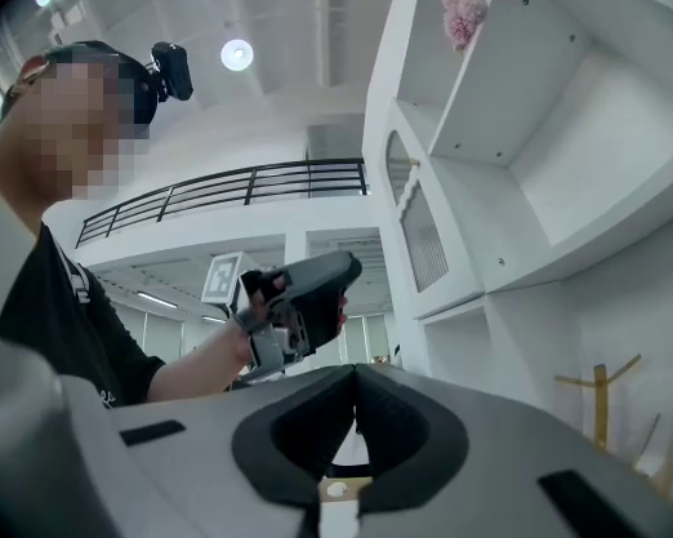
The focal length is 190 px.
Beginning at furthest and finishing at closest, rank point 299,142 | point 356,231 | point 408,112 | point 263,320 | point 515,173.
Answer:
point 299,142, point 356,231, point 408,112, point 515,173, point 263,320

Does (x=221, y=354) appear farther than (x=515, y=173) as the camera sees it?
No

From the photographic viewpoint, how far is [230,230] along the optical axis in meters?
2.064

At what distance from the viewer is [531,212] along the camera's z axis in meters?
0.308

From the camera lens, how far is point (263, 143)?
3269 mm

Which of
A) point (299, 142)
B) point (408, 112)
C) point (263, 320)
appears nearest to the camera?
point (263, 320)

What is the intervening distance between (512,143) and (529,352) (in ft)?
1.472

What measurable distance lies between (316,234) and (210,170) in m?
2.803

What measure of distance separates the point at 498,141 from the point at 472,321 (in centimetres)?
47.6

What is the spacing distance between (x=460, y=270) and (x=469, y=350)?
1.044ft

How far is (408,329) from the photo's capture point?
4.249ft

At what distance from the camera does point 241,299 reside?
20.5 centimetres

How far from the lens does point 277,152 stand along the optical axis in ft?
10.390

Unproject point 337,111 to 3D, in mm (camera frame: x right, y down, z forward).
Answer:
(-46, -2909, 3043)

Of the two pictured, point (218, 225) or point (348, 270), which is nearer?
point (348, 270)

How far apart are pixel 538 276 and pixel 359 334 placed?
20.191 ft

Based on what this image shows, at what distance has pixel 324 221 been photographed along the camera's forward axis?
80.25 inches

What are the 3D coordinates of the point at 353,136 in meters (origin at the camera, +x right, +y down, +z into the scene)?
(0.285, -2.513, 3.259)

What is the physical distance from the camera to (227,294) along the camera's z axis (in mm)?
210

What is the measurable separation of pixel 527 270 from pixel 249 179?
312.2 cm

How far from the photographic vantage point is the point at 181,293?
4.246 m

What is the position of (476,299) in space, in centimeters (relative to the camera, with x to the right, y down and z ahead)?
(22.7, 5.1, 26.9)
